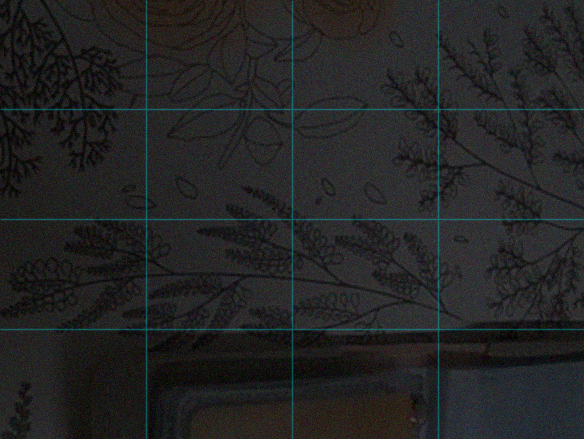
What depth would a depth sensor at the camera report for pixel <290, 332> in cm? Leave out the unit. 16.1
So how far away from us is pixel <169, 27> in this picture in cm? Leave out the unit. 14.8
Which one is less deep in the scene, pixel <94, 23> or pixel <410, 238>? pixel <94, 23>
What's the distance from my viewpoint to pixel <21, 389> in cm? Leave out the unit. 12.8
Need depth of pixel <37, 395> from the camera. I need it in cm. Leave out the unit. 13.0
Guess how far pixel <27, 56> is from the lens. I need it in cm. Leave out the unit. 13.2
